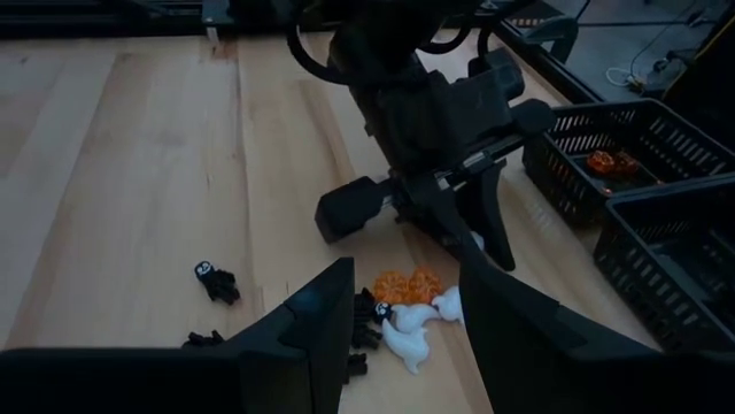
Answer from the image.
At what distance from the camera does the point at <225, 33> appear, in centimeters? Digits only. 48.0
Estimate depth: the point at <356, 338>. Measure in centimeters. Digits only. 22.8
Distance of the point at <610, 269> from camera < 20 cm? Nope.
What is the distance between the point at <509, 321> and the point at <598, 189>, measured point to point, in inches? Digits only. 9.5
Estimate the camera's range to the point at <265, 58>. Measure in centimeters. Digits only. 46.3
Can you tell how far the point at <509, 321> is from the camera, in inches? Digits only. 3.0
